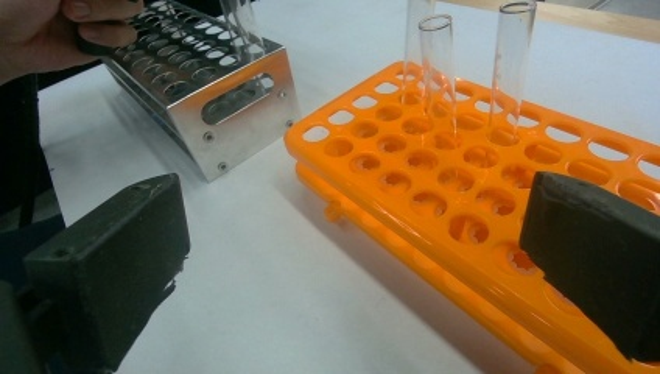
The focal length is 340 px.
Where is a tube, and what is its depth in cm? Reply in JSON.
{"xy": [505, 97], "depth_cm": 17.9}
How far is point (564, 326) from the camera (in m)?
0.121
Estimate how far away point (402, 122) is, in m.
0.214
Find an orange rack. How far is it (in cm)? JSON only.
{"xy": [425, 183], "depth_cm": 17.6}
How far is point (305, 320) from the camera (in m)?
0.187
